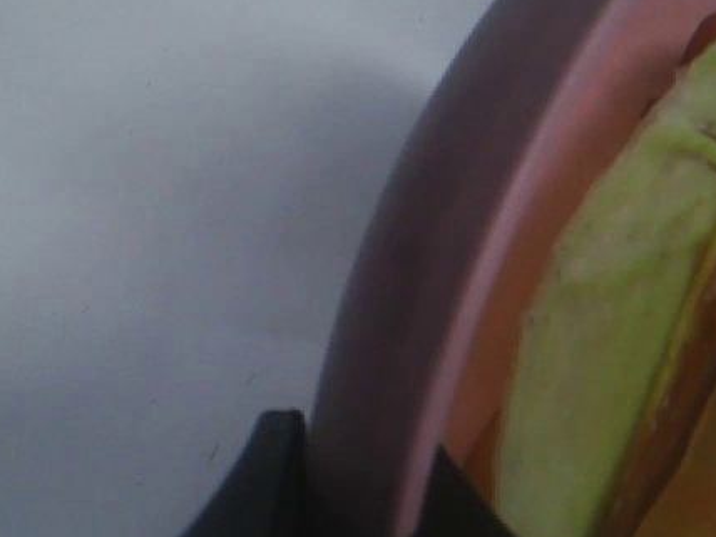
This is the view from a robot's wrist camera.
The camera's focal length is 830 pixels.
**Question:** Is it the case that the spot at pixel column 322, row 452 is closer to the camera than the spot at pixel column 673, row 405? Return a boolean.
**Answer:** True

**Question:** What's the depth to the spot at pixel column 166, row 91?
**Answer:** ~254 millimeters.

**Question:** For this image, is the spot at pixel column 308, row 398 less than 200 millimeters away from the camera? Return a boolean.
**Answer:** False

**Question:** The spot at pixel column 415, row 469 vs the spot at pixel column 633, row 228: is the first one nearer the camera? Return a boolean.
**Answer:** True

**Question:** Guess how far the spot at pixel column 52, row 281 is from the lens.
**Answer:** ~248 millimeters.

